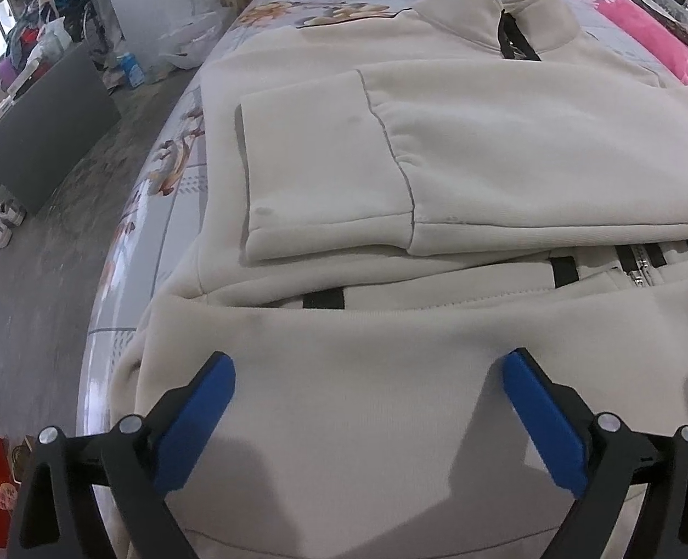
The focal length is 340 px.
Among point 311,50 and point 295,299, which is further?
point 311,50

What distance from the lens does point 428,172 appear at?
129 millimetres

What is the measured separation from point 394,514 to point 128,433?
85mm

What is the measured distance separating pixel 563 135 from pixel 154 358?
0.226m

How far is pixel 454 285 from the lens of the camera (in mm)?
121

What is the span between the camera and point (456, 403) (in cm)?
10.4

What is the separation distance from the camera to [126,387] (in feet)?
0.370

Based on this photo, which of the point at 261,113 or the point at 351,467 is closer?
the point at 351,467

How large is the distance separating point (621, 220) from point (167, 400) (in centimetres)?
19.3

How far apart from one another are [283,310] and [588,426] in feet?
0.334

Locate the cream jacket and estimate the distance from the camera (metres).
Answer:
(478, 149), 0.139 metres

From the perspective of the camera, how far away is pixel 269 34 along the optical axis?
20.4cm

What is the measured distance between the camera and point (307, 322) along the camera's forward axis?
11.4cm

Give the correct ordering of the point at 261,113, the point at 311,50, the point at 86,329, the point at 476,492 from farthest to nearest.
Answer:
the point at 86,329 > the point at 311,50 > the point at 261,113 > the point at 476,492

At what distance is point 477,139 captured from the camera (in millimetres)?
142

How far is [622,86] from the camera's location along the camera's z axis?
0.172 m

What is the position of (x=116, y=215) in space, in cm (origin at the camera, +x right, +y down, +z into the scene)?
(-66.1, -17.3, 79.9)

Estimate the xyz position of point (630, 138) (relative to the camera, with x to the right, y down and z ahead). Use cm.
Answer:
(18.8, -9.2, 14.8)
